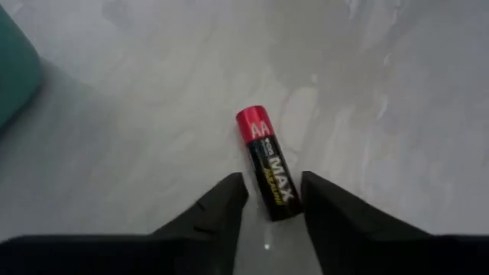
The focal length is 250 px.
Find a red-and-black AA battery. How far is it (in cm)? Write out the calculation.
Position in the image: (273, 179)
Edges: (246, 108), (288, 217)
Apparent span = √((288 - 246)² + (217 - 108)²) = 117 px
Actual span ≈ 4.8 cm
Depth = focal length · actual span / apparent span = 250 · 4.8 / 117 = 10.3 cm
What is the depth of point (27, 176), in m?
0.103
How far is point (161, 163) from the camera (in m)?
0.111
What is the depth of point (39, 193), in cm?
10.2
